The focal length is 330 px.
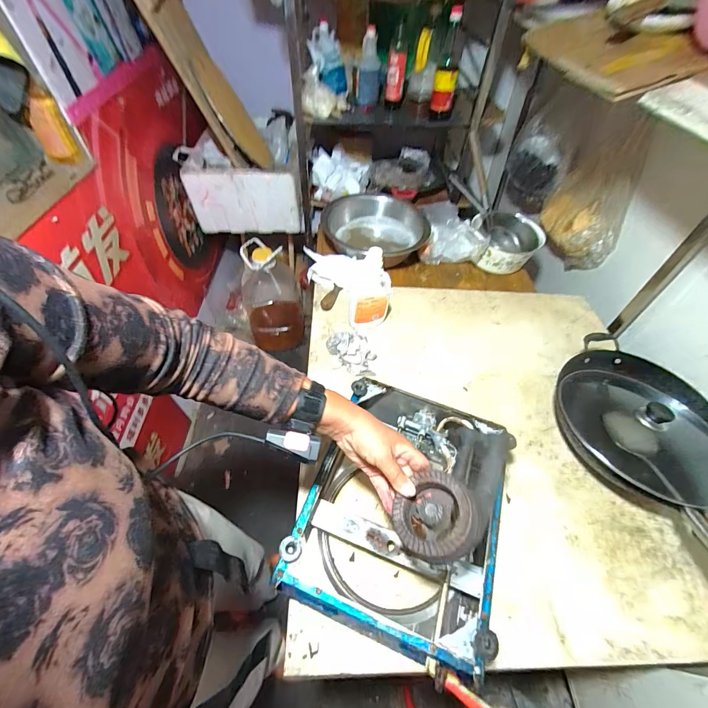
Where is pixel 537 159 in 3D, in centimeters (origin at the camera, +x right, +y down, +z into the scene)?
(62.1, -65.7, 111.6)

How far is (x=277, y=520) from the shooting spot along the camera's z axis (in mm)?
1251

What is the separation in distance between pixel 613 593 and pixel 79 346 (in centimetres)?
78.9

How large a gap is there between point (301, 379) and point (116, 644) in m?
0.28

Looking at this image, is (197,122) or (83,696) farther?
(197,122)

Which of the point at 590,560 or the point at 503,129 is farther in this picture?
the point at 503,129

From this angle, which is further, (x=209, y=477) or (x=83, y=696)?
(x=209, y=477)

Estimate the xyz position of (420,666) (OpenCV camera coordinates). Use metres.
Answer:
(0.093, 0.440, 0.464)

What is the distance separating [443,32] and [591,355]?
4.014 feet

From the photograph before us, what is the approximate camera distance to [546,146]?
1112 mm

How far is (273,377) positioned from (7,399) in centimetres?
24.4

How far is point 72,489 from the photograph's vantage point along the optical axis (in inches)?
7.59

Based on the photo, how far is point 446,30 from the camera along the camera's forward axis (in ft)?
3.69

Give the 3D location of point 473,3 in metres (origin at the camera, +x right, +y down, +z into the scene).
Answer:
(0.384, -1.129, 1.062)

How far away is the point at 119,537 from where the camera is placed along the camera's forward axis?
0.20m

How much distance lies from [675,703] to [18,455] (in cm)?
94.3

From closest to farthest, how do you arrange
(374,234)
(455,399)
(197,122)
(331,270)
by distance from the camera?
(455,399) < (331,270) < (374,234) < (197,122)

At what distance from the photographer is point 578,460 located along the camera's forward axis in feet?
2.19

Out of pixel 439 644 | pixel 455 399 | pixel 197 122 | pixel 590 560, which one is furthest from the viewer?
pixel 197 122

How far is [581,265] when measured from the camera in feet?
3.54

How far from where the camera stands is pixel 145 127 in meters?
1.04

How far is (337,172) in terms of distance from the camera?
4.814ft

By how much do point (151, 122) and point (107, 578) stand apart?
132.5 centimetres
